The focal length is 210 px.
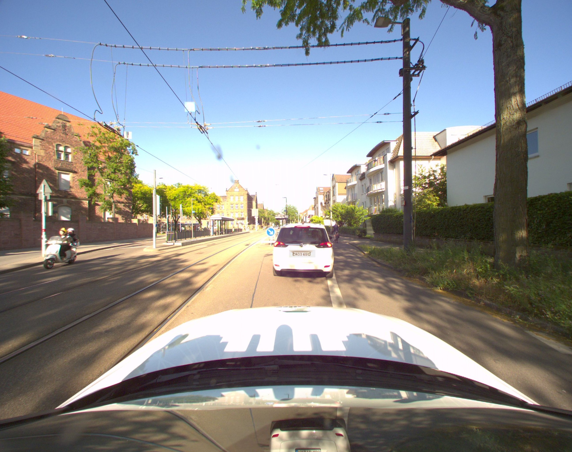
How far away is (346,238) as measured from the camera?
81.5ft

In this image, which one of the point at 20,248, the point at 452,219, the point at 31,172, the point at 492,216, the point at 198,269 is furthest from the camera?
the point at 31,172

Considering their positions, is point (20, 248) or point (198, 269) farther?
point (20, 248)

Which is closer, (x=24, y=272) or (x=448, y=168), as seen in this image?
(x=24, y=272)

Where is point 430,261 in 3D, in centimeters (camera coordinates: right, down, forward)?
(402, 103, 612)

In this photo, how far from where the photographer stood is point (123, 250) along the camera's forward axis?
48.5 ft

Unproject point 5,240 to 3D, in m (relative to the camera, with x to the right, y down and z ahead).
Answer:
(-18.90, 1.03, 14.22)

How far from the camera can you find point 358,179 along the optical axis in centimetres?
3474

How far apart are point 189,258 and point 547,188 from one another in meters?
18.2

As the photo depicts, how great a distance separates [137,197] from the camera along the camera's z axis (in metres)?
54.2

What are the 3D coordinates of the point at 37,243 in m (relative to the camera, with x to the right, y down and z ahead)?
(-19.14, 1.43, 16.24)

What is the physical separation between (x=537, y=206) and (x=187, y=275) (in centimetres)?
1128

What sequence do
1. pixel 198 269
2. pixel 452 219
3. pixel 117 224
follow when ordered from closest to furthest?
pixel 198 269 → pixel 452 219 → pixel 117 224

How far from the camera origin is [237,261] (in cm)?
940

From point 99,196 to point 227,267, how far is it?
34.5 meters

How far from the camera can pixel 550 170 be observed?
34.4 feet

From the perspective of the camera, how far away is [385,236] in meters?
17.0

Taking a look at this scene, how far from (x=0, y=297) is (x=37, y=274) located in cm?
317

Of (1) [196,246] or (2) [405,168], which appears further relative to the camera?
(1) [196,246]

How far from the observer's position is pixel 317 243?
19.4 feet

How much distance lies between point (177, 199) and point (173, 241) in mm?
40606

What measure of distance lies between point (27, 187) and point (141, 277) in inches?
1458

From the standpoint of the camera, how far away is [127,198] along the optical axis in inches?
1495
